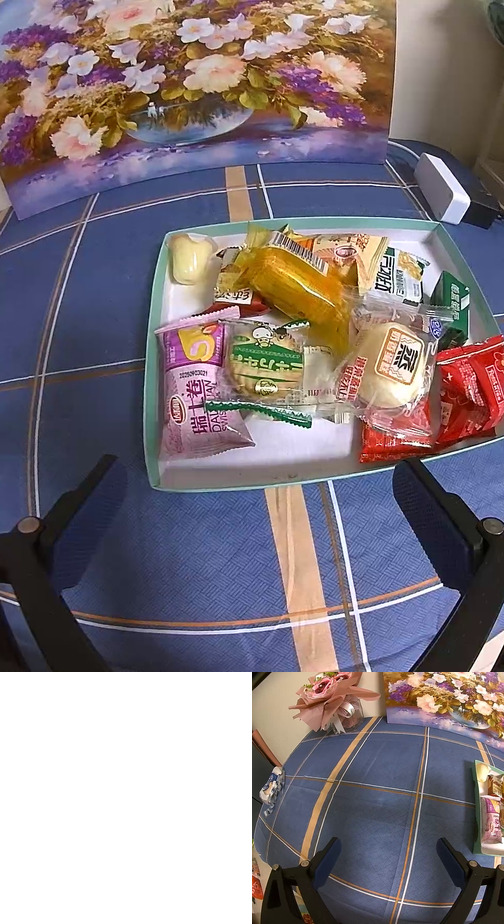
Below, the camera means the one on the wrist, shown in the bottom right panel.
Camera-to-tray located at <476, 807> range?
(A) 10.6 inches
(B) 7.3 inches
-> B
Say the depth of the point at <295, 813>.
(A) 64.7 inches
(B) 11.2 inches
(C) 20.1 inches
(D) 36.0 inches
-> B
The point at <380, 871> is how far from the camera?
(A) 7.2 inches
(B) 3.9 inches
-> A
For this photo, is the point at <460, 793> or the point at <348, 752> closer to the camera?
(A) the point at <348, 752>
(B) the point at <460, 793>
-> B
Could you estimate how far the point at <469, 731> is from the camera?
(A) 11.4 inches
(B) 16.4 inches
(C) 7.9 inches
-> A
